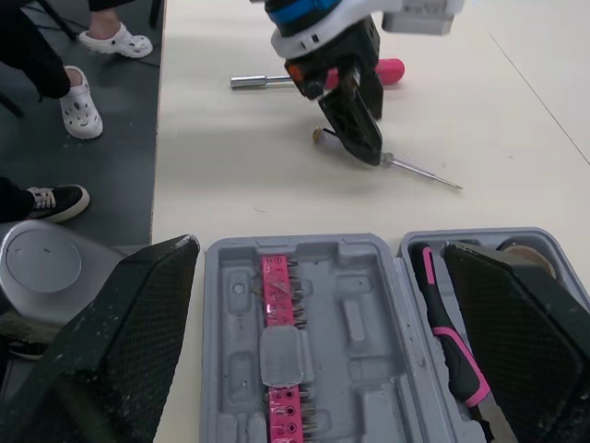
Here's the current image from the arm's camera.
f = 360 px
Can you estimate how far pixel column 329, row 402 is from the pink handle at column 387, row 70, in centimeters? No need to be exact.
30 cm

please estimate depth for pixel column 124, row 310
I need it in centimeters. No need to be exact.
6 cm

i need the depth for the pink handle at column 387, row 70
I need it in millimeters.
347 mm

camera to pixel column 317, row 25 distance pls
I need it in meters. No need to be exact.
0.22 m

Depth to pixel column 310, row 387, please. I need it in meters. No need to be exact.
0.20 m

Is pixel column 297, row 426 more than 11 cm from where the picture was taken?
yes

